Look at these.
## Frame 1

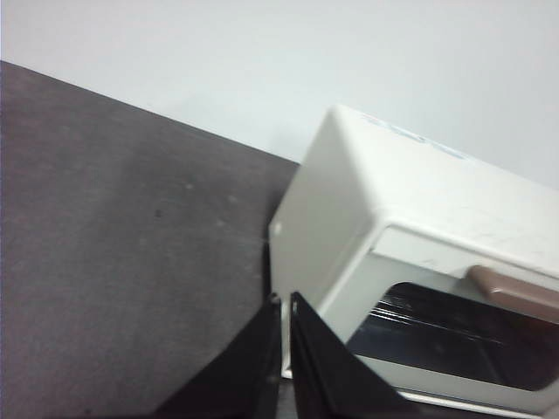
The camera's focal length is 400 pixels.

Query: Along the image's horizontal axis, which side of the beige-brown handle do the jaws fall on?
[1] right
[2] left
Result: [2]
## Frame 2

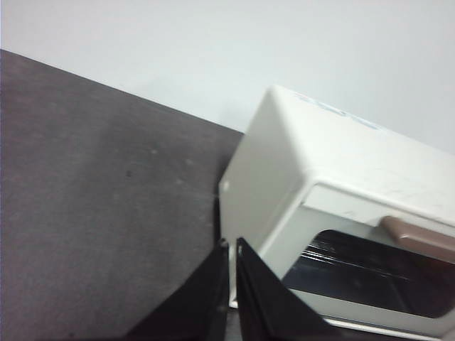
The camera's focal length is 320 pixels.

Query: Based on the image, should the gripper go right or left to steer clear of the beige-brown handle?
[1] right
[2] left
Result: [2]
